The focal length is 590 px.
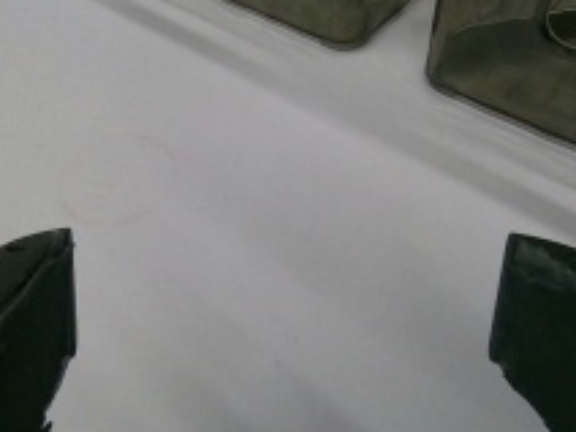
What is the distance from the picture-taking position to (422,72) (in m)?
0.21

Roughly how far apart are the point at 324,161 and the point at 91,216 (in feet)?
0.25

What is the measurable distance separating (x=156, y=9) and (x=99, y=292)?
13.8cm

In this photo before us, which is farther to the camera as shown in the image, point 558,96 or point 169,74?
point 169,74

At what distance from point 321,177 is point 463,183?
42mm

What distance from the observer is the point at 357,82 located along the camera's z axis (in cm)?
21.2

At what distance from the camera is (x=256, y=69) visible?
0.722ft

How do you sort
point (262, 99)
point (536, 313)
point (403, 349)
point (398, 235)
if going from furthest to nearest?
point (262, 99)
point (398, 235)
point (403, 349)
point (536, 313)

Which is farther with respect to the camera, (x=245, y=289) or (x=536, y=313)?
(x=245, y=289)

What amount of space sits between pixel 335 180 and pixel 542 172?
60 mm

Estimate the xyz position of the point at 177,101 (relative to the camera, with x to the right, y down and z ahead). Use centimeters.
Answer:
(-4.0, -4.2, 21.3)

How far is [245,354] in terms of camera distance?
0.15 metres

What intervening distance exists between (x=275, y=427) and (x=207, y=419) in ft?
0.06

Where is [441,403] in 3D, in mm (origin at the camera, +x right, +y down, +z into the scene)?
(36, 44, 142)

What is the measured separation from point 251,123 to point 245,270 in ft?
0.19

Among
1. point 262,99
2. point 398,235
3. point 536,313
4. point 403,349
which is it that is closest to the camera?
point 536,313

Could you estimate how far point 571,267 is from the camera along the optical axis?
86mm

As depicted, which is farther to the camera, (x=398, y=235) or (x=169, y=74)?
(x=169, y=74)

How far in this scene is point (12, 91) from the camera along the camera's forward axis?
0.22 meters

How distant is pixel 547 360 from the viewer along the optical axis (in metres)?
0.09

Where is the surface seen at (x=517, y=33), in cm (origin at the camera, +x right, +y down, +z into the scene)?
(6.5, -5.2, 17.6)

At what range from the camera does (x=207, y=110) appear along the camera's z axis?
20.9 centimetres

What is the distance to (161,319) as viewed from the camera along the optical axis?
15.9cm
